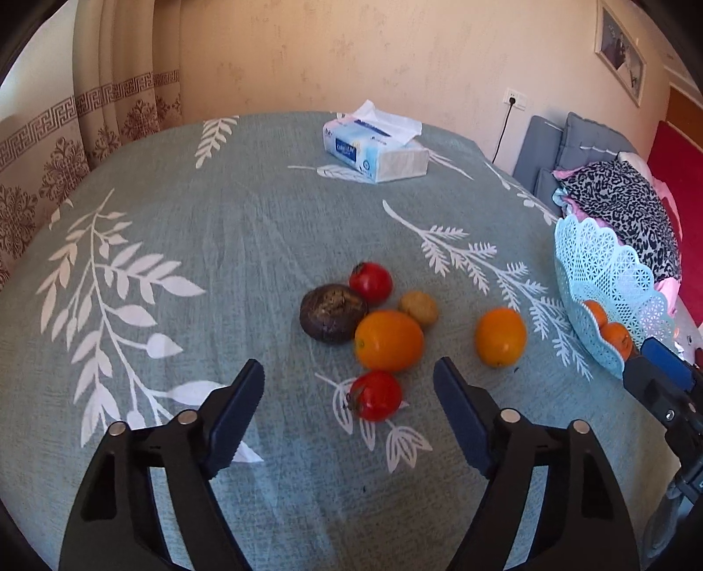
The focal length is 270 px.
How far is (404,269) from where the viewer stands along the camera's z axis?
21.5 cm

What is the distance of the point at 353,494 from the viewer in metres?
0.11

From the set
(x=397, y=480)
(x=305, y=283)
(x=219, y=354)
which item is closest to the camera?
(x=397, y=480)

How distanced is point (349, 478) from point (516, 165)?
1721 mm

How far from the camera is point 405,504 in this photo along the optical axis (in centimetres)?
10.4

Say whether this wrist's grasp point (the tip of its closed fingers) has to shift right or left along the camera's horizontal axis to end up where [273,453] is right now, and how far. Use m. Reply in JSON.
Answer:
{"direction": "left", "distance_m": 0.039}

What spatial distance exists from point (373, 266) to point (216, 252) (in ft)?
0.42

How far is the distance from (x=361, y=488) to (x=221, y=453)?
0.269ft

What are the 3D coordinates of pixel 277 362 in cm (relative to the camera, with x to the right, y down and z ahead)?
(-4.2, 4.2, 15.1)

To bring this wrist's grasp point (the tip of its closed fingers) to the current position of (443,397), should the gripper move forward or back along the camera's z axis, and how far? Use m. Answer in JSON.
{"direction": "back", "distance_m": 0.030}

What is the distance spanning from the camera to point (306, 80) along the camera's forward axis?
0.79m

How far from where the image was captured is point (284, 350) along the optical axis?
0.516 feet

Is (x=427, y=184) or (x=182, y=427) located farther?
(x=427, y=184)

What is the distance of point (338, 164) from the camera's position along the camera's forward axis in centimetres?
32.7

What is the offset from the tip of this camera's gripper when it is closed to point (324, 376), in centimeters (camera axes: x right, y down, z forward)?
(-1.4, 1.5, 2.0)

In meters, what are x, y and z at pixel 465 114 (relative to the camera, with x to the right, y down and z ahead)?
(0.556, -0.842, 1.009)

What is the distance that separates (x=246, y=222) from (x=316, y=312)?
0.13 meters

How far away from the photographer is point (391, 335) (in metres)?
0.14

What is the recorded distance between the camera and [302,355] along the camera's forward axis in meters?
0.16

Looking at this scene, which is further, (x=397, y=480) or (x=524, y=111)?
(x=524, y=111)

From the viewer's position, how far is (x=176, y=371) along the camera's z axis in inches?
5.32

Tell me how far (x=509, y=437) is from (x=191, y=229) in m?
0.27

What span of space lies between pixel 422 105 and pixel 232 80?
0.79 metres

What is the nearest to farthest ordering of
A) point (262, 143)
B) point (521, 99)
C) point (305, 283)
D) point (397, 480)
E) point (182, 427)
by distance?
1. point (182, 427)
2. point (397, 480)
3. point (305, 283)
4. point (262, 143)
5. point (521, 99)

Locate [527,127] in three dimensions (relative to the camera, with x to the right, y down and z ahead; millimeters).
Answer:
(1012, -924, 1081)

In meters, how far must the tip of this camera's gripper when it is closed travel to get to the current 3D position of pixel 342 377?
0.03

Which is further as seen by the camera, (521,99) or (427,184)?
(521,99)
